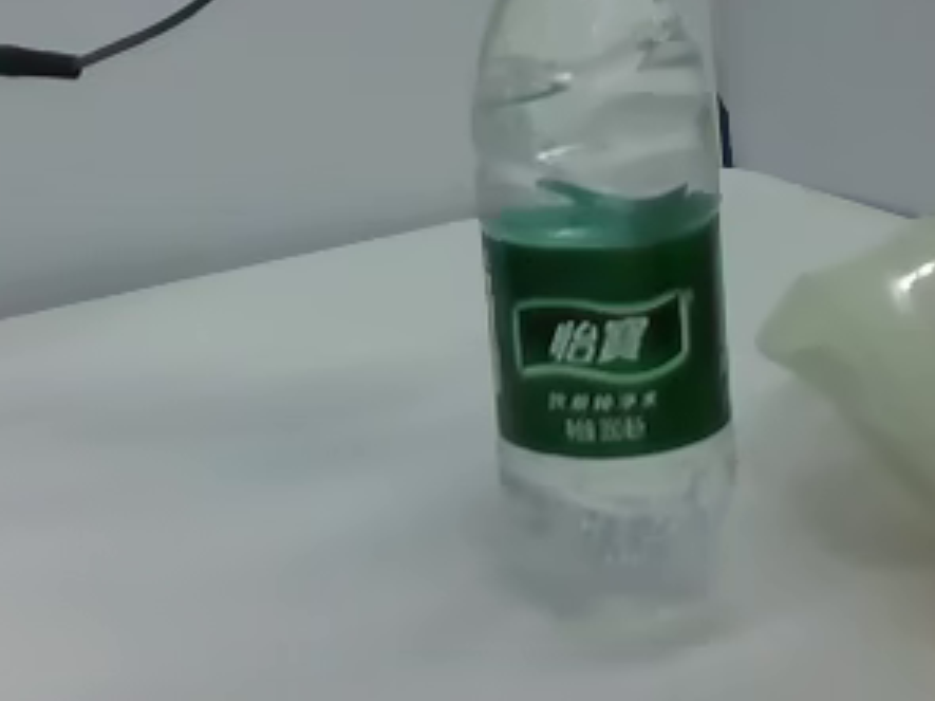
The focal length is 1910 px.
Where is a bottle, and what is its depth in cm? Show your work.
Pixel: (594, 115)
Edge pixels: (483, 225), (717, 209)
Span in the image = √((717 - 483)² + (225 - 209)²) = 235 px
True span ≈ 5.7 cm
Distance = focal length · true span / span in the image = 1910 · 5.7 / 235 = 46.3 cm
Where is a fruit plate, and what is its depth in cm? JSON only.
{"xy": [917, 337], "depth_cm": 59.7}
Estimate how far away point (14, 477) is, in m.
0.645
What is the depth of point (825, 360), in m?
0.517
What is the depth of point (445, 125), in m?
0.922
